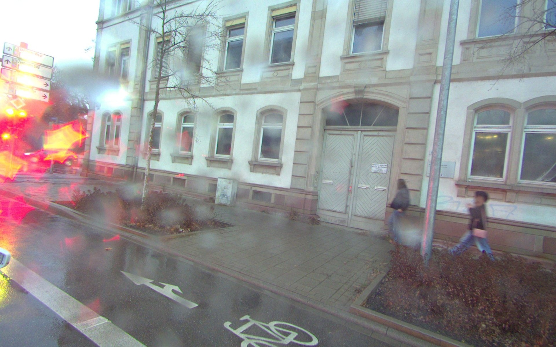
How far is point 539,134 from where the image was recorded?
6.96 meters

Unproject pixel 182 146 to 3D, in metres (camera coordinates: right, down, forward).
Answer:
(-4.72, -1.65, 13.87)

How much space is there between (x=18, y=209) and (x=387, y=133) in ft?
34.2

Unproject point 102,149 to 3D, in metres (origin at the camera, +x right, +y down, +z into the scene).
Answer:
(-10.41, -1.80, 16.88)

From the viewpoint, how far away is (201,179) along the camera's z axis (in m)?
12.6

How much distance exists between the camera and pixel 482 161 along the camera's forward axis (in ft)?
24.8

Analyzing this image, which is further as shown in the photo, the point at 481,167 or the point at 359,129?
the point at 359,129

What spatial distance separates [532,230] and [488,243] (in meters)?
1.72

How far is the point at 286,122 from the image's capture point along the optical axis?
34.4 feet

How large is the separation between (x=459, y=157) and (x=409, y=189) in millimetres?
1697

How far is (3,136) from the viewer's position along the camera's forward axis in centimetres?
6151

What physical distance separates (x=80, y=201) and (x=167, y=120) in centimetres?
717

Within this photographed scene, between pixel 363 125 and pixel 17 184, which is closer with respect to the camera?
pixel 363 125

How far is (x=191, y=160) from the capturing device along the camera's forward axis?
1307 centimetres

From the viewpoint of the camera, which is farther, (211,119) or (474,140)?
(211,119)

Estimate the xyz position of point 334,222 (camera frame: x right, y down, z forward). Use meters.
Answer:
(1.90, 1.38, 9.82)

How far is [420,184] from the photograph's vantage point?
803 centimetres

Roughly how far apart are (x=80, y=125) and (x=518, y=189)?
722 inches

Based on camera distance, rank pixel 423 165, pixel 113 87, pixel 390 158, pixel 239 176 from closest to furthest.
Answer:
pixel 423 165, pixel 390 158, pixel 239 176, pixel 113 87

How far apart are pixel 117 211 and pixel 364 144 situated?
746 centimetres

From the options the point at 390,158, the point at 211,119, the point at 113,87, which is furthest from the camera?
the point at 113,87

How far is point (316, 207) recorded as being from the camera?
10.1 m

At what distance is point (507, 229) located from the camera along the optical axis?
23.0 feet
